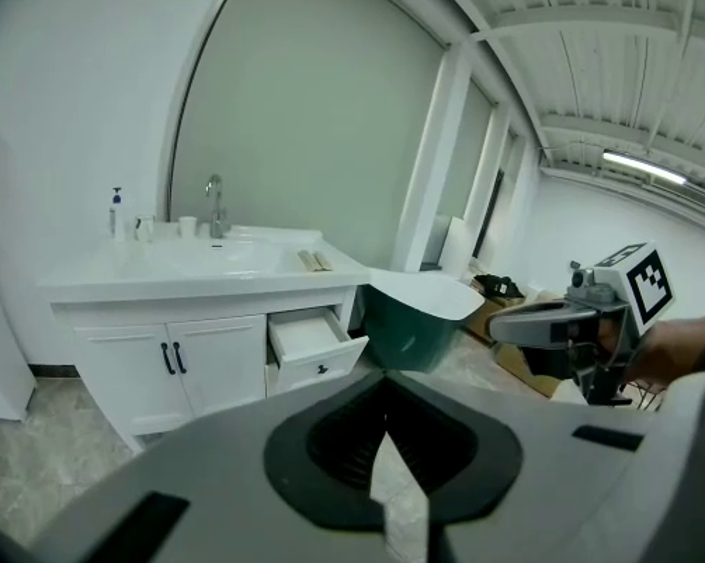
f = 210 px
<question>Work out which of the spot at pixel (319,348) and the spot at pixel (367,145) is closer to the camera. Return JSON.</question>
<answer>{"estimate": "spot at pixel (319,348)"}</answer>
<question>how far is it the spot at pixel (416,382) to the spot at pixel (270,155)
Report lengths in inches. Return JSON.</question>
<answer>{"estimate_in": 48}</answer>
<question>how far is the spot at pixel (327,193) from the spot at pixel (382,150) in real life
Report lengths in inches. Return JSON.</question>
<answer>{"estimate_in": 20}</answer>
